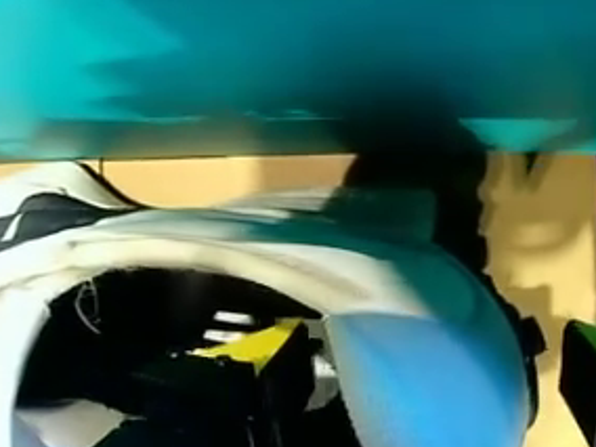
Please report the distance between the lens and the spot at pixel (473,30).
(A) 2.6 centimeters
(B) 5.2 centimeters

B

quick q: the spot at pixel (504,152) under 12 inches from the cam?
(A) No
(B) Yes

B

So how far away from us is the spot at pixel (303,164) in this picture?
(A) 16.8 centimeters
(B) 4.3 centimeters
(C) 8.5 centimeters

A

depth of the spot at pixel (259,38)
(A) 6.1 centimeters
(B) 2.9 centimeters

A

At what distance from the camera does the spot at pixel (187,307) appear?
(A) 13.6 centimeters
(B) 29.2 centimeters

A

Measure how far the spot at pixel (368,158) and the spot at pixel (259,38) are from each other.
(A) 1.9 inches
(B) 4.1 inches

B

